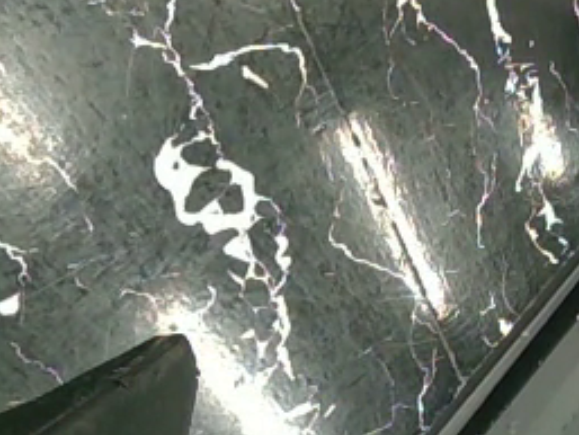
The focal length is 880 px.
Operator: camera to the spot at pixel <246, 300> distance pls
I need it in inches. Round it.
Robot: 12in
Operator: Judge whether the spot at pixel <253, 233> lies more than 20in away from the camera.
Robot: no
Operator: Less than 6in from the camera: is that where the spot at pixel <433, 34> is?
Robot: no
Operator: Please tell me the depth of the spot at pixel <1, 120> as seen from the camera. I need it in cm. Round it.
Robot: 22cm
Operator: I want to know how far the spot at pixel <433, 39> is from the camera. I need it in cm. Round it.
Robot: 31cm
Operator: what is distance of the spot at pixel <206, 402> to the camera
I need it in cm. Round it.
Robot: 30cm
